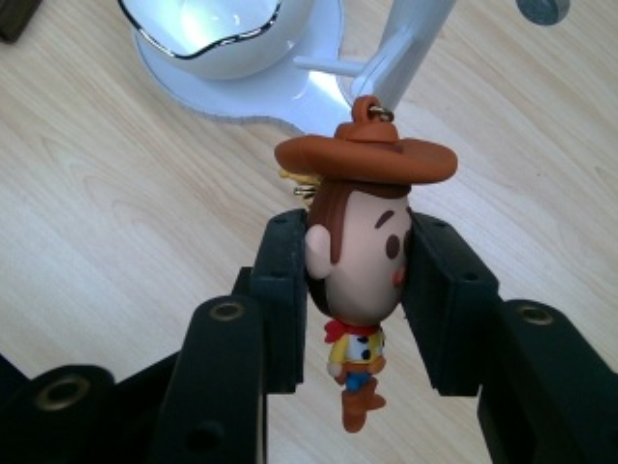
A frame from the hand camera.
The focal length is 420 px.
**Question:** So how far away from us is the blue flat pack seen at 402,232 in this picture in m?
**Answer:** This photo doesn't show any blue flat pack.

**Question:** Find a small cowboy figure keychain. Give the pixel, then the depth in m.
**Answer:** 358,252, 0.091 metres

